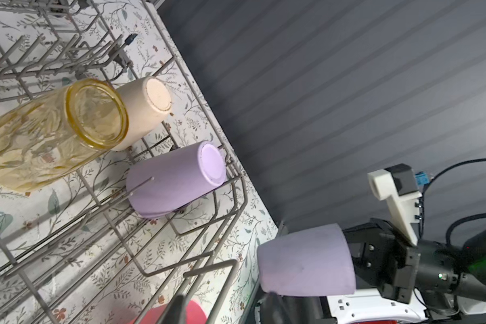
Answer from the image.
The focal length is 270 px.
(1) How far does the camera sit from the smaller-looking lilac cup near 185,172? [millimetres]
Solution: 348 mm
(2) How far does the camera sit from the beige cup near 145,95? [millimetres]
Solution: 346 mm
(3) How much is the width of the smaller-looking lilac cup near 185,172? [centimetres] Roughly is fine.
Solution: 7 cm
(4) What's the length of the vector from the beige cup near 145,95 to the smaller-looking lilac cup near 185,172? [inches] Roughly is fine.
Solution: 4 in
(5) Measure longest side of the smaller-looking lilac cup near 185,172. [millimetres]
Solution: 144 mm
